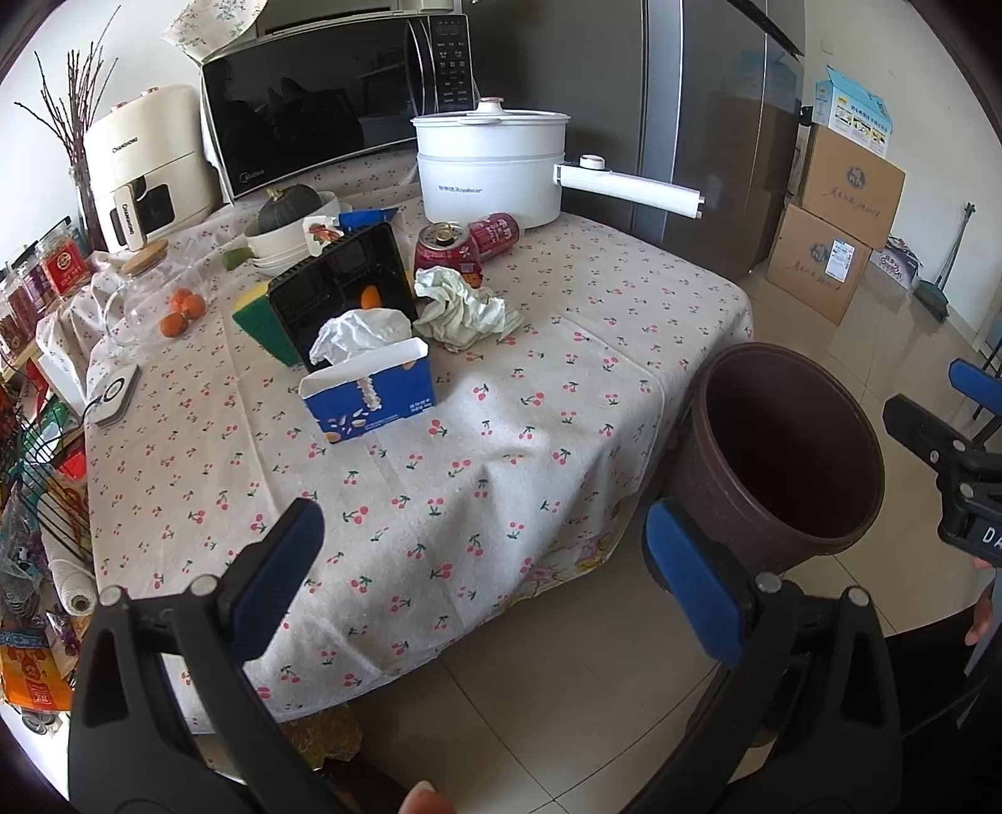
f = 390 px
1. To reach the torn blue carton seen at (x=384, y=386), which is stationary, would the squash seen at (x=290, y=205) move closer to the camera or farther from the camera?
closer
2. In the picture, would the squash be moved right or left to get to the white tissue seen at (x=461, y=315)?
right
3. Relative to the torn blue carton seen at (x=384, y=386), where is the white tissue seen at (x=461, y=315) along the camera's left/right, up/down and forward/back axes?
right by 5.1 centimeters, up by 6.0 centimeters, forward by 5.1 centimeters
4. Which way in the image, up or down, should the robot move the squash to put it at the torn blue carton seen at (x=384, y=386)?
down
